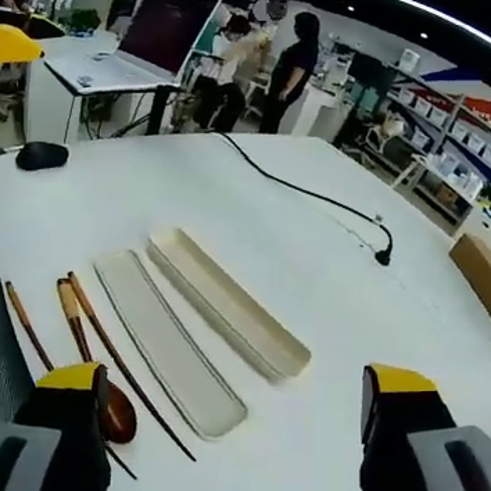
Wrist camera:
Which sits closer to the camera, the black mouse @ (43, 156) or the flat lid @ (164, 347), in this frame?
the flat lid
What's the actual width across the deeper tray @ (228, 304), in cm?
5.9 cm
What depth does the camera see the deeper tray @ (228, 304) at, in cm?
34.4 cm
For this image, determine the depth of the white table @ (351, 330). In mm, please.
379 mm
